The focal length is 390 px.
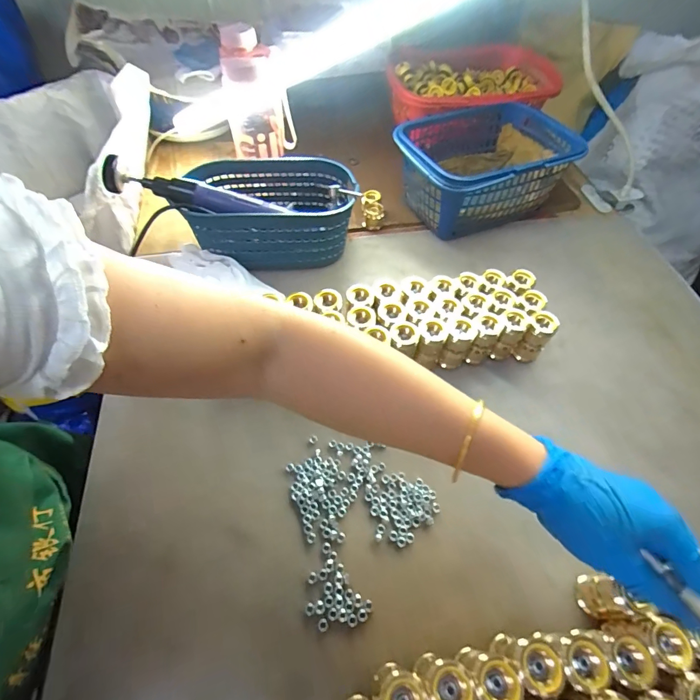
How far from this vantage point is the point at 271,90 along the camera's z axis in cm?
55.7

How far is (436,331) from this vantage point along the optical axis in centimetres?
42.3

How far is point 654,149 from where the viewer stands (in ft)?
2.55

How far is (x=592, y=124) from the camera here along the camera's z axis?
931 millimetres

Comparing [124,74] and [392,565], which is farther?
[124,74]

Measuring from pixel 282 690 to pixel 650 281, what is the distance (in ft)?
2.08

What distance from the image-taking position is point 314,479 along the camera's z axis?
377 millimetres

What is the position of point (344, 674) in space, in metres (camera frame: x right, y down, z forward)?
(-0.004, 0.249, 0.298)

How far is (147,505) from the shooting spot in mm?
348

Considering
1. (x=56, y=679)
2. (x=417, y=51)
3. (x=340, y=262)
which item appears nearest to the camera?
(x=56, y=679)

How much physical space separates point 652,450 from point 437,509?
0.824 ft

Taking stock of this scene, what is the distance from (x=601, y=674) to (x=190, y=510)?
332mm

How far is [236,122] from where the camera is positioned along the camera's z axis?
2.195 ft

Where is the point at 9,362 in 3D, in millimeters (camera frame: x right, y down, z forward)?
(-150, 5, 172)

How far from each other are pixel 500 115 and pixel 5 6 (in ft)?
2.49

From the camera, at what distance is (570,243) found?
1.891 ft

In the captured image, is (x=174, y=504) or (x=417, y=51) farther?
(x=417, y=51)

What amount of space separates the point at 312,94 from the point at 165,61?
0.867 ft

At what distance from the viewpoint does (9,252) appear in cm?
15.7

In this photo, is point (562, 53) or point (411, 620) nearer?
point (411, 620)

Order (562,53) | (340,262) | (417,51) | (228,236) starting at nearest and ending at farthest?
1. (228,236)
2. (340,262)
3. (417,51)
4. (562,53)

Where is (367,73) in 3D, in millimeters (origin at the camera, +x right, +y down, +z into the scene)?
(33, -523, 735)

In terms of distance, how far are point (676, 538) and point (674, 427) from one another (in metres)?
0.25
